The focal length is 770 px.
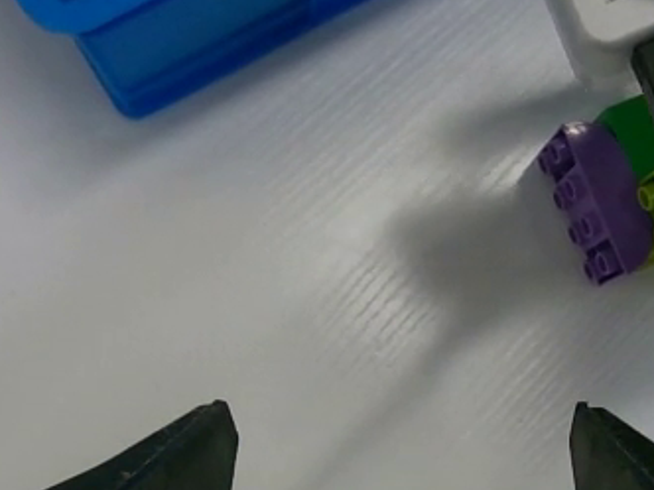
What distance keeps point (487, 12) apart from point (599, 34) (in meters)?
0.198

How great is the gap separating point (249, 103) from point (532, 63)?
4.74 inches

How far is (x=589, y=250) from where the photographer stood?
30.7 cm

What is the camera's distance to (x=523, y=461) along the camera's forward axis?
295mm

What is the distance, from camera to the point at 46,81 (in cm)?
33.1

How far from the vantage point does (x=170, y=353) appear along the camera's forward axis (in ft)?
1.006

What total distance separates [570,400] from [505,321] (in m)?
0.042

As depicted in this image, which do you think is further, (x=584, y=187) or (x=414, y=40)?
(x=414, y=40)

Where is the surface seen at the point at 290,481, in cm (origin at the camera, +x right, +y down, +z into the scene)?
(-1.4, 9.2, 29.5)

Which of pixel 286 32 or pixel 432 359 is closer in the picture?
pixel 432 359

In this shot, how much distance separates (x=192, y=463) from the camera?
0.426 ft

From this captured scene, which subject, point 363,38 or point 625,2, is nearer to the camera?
point 625,2

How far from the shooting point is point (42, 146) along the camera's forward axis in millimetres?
325

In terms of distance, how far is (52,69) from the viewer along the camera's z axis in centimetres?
33.2

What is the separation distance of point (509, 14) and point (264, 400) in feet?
0.631

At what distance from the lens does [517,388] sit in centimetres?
30.1

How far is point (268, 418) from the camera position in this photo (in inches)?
11.84

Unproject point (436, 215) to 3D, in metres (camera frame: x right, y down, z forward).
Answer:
(0.045, -0.012, 0.317)

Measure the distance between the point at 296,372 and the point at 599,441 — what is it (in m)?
0.193

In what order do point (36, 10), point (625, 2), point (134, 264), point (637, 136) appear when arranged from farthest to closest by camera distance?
1. point (134, 264)
2. point (637, 136)
3. point (36, 10)
4. point (625, 2)

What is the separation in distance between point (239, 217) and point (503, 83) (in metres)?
0.124

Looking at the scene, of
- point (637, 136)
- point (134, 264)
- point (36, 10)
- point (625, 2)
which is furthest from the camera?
point (134, 264)

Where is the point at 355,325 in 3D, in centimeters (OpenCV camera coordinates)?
(1.2, 3.3, 30.8)
